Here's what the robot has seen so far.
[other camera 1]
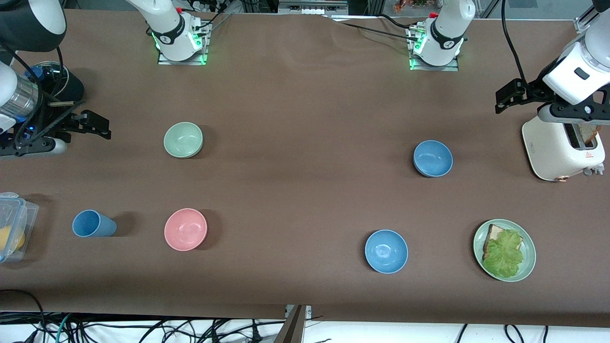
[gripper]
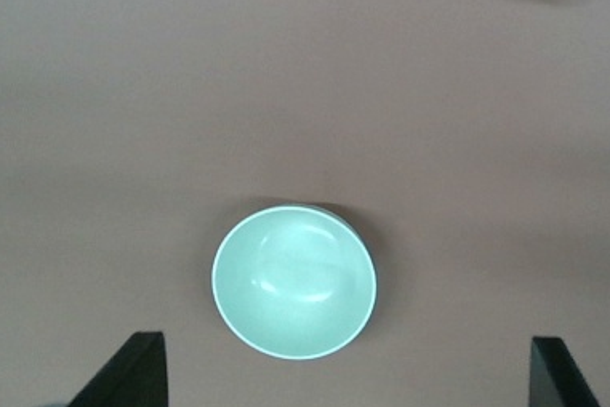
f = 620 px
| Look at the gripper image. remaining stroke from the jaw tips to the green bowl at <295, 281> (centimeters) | 38 |
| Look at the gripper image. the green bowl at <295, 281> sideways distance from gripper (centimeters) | left by 7 |
